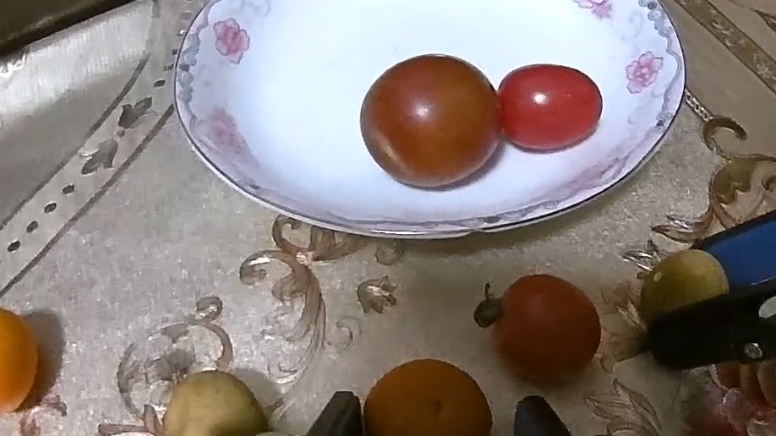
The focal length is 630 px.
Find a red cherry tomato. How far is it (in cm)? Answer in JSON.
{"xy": [549, 106], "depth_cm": 19.3}
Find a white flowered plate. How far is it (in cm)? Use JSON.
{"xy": [281, 74], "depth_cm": 23.2}
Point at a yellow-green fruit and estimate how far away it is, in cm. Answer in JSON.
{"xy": [683, 281], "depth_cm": 16.5}
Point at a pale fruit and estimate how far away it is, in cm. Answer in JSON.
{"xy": [214, 416], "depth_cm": 14.7}
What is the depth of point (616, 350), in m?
0.178
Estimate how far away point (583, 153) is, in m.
0.203
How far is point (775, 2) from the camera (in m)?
0.280
